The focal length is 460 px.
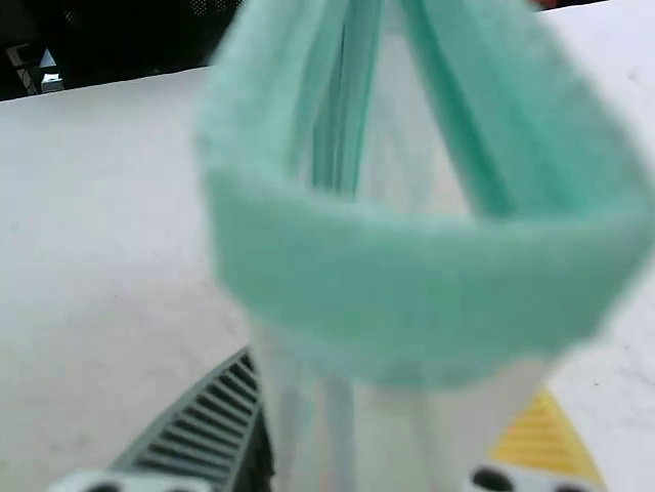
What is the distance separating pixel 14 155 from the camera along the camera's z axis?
0.378 meters

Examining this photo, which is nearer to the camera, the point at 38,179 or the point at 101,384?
the point at 101,384

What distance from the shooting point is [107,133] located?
0.396 metres

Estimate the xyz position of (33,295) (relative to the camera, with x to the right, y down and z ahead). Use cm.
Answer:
(-18.2, 3.1, 28.7)

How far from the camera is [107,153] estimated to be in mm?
379

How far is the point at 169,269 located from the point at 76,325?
0.201 feet

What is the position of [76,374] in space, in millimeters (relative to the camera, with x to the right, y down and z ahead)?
(-136, 70, 252)

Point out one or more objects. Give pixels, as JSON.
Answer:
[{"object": "pouch", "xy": [409, 256]}]

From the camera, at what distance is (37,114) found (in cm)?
41.4

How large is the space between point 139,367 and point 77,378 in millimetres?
33

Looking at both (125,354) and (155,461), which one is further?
(125,354)

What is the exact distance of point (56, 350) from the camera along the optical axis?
0.859 ft

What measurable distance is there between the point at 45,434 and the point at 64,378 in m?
0.029

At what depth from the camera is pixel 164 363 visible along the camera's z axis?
25.4 cm

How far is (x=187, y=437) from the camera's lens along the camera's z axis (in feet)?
0.284

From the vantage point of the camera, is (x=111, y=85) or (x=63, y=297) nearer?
(x=63, y=297)

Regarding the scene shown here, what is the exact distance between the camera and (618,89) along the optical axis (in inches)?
17.52

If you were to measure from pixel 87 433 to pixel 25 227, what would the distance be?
6.73 inches
